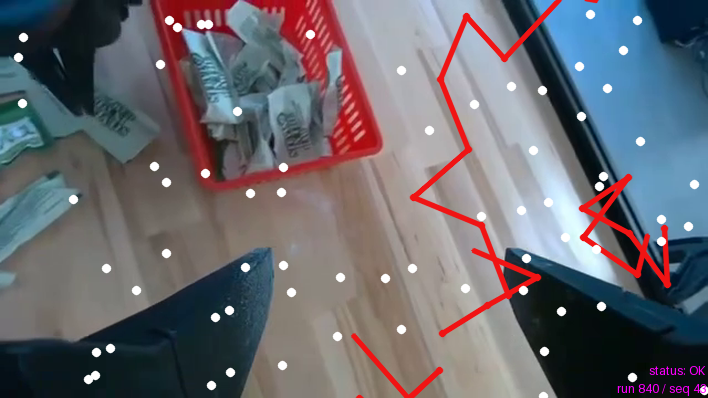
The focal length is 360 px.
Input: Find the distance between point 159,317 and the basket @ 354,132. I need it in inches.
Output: 8.1 in
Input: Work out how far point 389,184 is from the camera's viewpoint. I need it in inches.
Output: 11.6 in
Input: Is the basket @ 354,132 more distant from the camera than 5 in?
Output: yep
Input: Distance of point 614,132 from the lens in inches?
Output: 69.6 in
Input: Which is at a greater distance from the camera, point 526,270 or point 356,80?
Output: point 356,80
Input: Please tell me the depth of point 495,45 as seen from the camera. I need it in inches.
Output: 15.0 in
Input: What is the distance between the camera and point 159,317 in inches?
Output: 2.6 in
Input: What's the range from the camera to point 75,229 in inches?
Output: 8.4 in
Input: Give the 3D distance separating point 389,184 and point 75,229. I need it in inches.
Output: 8.4 in
